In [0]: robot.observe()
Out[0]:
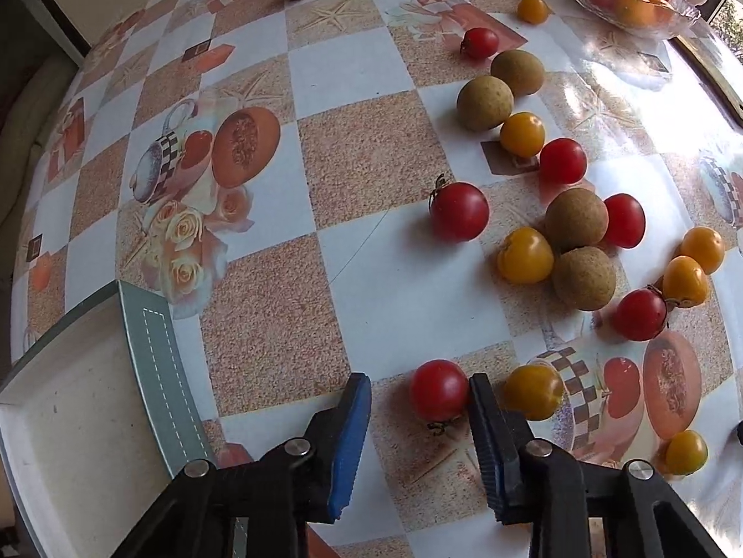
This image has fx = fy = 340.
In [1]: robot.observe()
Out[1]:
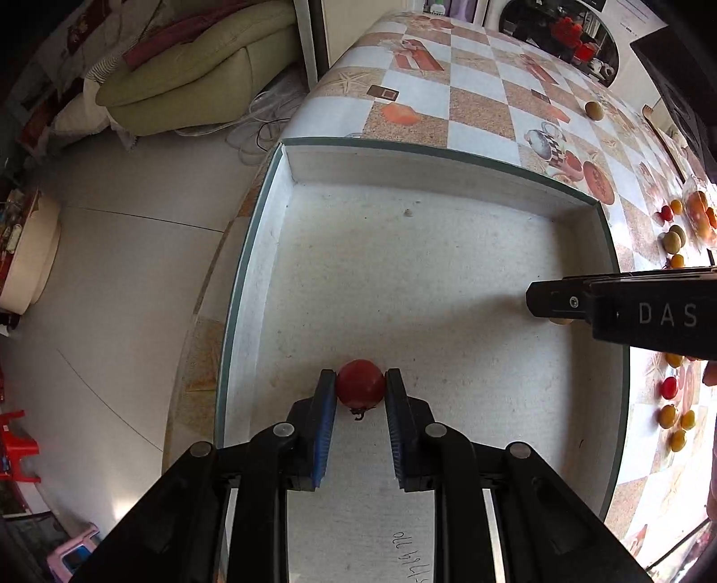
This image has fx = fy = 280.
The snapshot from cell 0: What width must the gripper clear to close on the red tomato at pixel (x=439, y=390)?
Looks like 2.1cm.
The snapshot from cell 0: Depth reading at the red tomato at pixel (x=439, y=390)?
Close to 10.7cm.
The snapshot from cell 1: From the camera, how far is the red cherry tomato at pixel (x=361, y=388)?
11.0cm or so.
